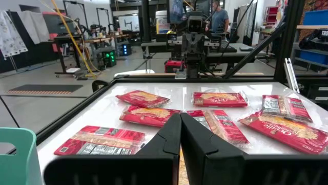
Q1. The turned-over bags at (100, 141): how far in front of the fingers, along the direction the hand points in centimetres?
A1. approximately 20.1 cm

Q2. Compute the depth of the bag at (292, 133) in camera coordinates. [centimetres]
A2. approximately 34.5 cm

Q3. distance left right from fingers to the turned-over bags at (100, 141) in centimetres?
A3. left: 15.0 cm

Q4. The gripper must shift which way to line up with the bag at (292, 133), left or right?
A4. right

